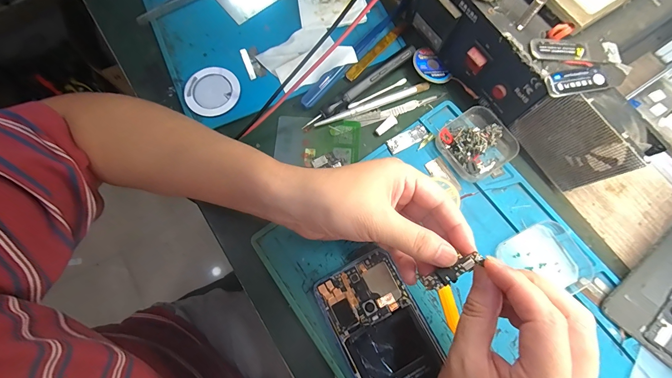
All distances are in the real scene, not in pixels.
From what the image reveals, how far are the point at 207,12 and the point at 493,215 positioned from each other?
377 mm

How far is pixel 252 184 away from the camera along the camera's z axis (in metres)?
0.220

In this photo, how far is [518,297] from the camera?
17.4cm

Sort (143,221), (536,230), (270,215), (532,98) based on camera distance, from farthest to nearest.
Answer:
(143,221), (536,230), (532,98), (270,215)

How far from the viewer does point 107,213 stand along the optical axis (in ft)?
3.176

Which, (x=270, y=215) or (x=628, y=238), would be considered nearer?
(x=270, y=215)

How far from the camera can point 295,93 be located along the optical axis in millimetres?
327

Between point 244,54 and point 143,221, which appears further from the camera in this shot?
point 143,221

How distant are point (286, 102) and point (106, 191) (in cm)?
89.3

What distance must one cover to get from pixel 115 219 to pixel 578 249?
1167 millimetres

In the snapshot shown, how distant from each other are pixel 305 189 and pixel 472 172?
6.90 inches

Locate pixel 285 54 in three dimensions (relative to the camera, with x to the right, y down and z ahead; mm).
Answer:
(-54, -145, 332)

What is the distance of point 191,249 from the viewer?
1058mm

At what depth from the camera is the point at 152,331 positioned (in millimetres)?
450

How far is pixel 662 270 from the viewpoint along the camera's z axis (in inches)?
10.55

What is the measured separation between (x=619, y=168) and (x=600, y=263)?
3.63 inches

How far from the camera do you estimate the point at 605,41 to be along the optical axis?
0.803 feet

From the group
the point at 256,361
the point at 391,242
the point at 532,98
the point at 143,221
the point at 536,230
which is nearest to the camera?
the point at 391,242

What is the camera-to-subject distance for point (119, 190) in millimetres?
958

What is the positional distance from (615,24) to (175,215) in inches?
44.46

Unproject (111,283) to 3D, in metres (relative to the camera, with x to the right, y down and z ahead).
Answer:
(-0.737, 0.312, 1.008)

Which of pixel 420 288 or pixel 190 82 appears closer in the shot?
pixel 420 288

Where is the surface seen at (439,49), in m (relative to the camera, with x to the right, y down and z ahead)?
(0.104, -0.140, 0.310)
